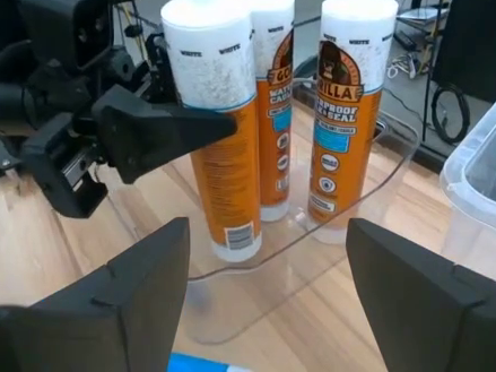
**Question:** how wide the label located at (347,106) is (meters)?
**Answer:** My estimate is 0.045 meters.

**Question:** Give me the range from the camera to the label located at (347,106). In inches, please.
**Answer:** I'd say 10.5 inches.

